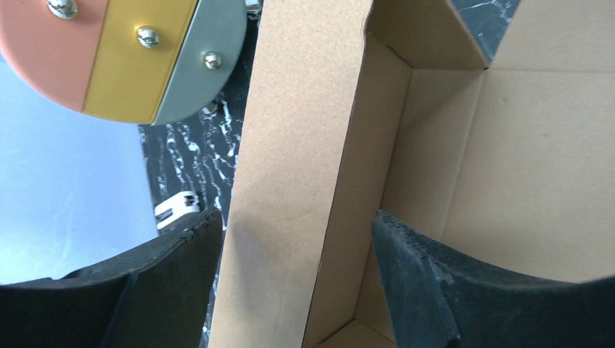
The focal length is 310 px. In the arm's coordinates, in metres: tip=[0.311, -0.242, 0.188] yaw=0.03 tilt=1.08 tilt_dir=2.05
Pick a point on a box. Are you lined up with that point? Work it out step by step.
Box: pixel (426, 137)
Where the gripper would land if it went straight down: (296, 214)
Error right in the image ≈ 0.010 m
Error up in the image ≈ 0.058 m
Image right, in the arm's axes = (cos(yaw), sin(yaw)) = (cos(0.03), sin(0.03)) = (1.000, 0.030)
Image up, in the arm's axes = (-sin(yaw), cos(yaw)) = (-0.030, 1.000)
Move = error right * image right + error up * image up = 0.010 * (1.000, 0.030) + 0.058 * (-0.030, 1.000) = (0.008, 0.058) m
Goal = tip + move = (0.311, -0.242) + (0.008, 0.058) = (0.319, -0.184) m
Length of the move = sqrt(0.008^2 + 0.058^2) = 0.059 m
Lined up (within 0.02 m)? 0.059 >= 0.02, so no
